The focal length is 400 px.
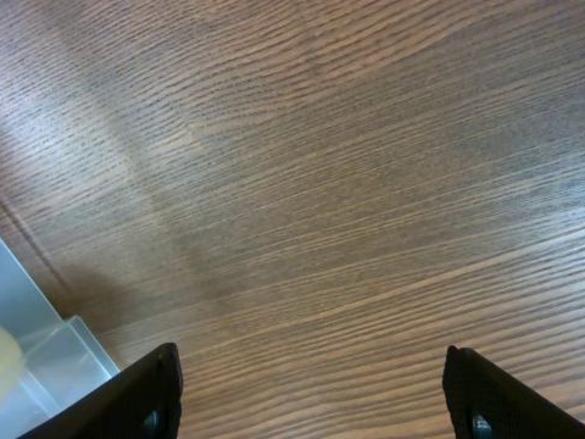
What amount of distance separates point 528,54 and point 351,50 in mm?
83

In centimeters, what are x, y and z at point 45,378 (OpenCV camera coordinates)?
(-16.7, 10.8, 28.0)

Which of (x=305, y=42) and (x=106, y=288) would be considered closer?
(x=305, y=42)

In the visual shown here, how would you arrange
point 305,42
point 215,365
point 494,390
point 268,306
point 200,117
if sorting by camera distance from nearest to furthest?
1. point 494,390
2. point 305,42
3. point 200,117
4. point 268,306
5. point 215,365

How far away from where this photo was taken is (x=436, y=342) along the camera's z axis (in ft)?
0.791

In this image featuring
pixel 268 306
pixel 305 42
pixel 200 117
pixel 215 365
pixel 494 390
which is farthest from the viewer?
pixel 215 365

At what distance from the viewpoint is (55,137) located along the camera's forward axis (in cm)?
22.6

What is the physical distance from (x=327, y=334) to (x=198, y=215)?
0.109 meters

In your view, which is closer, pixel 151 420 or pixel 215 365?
pixel 151 420

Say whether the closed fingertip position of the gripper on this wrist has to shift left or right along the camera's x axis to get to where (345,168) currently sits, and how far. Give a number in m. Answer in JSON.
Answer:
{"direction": "right", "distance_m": 0.021}

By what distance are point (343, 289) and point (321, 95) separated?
0.369ft

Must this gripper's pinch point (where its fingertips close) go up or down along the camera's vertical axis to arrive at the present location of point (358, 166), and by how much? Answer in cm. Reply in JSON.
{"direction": "up", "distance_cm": 6.3}

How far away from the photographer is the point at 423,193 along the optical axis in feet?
0.682

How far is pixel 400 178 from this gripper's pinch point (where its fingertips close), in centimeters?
13.5

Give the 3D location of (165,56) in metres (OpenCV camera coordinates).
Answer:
(-0.063, -0.081, 0.202)

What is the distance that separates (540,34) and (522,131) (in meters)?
0.044

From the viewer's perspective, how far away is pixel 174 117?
212 millimetres

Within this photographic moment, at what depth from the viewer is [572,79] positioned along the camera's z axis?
0.580 feet

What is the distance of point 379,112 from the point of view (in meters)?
0.196

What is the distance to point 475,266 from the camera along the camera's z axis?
0.219 meters

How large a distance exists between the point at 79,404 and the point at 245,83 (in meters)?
0.166

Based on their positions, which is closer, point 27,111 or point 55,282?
point 27,111

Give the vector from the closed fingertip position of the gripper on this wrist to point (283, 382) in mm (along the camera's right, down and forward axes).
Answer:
(-13, 76, 175)

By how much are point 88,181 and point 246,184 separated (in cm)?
9.2

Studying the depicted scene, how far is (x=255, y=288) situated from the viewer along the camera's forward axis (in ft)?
0.803

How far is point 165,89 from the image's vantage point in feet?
0.681

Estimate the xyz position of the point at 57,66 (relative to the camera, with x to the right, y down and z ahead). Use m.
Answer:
(-0.120, -0.079, 0.211)
